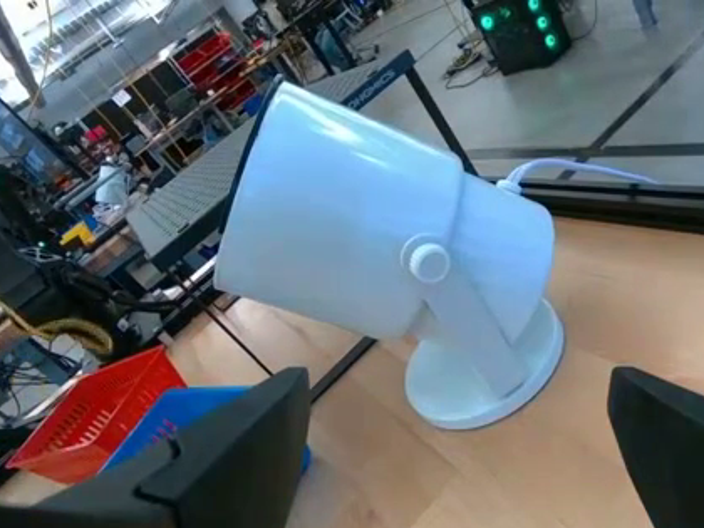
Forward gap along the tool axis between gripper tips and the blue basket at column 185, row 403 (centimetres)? 27 centimetres.
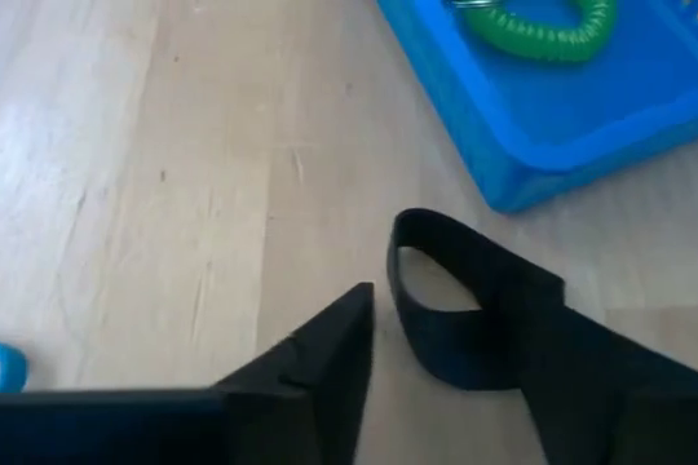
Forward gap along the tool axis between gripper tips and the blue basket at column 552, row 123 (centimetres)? 3 centimetres.
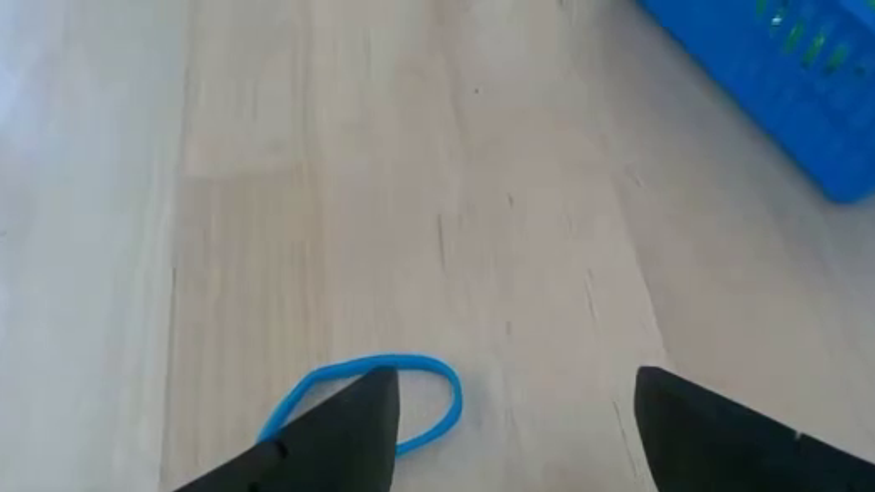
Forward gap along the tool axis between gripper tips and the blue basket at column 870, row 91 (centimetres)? 5 centimetres.
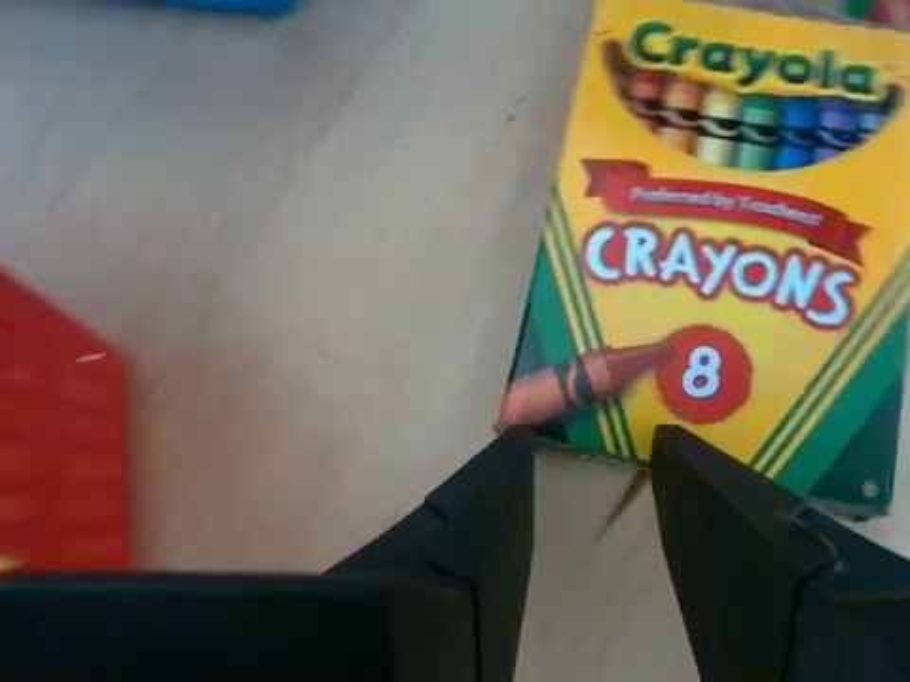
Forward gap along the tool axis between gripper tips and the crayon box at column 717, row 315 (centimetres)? 1 centimetre.
